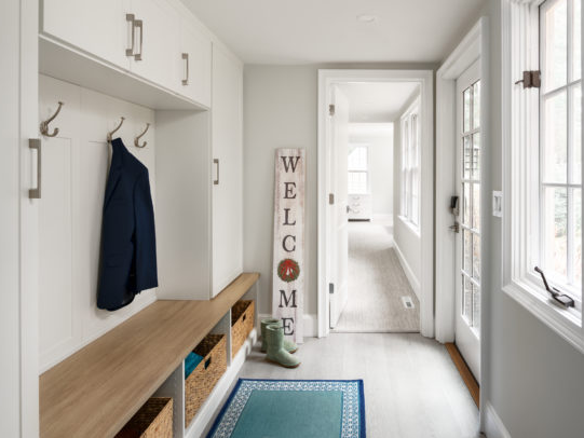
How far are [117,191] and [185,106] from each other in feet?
2.46

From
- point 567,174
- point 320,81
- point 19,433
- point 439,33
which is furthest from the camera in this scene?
point 320,81

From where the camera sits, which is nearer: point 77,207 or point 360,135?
point 77,207

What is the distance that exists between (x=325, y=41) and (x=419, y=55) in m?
0.82

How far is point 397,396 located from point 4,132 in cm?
257

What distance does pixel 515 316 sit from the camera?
6.86 feet

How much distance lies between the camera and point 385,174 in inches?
539

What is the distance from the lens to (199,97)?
9.22 ft

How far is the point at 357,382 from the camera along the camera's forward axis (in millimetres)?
3089

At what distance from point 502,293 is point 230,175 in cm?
209

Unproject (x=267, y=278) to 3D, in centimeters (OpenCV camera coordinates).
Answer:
(-21, 50, 393)

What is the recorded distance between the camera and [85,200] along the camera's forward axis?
2.24 metres

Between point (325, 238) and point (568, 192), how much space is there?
2.27m

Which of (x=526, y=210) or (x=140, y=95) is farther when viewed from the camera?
(x=140, y=95)

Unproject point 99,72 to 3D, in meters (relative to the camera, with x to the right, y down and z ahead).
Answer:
(-0.77, -0.59, 1.89)

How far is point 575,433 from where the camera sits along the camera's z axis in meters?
1.55

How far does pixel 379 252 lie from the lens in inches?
321

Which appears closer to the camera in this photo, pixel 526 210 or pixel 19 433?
pixel 19 433

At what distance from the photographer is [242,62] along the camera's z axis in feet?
12.3

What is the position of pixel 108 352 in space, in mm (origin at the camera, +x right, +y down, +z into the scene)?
(-841, 611, 2165)

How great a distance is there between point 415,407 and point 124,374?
1701 mm

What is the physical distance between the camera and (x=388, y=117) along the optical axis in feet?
24.8

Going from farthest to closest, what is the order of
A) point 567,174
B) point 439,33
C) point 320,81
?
point 320,81
point 439,33
point 567,174
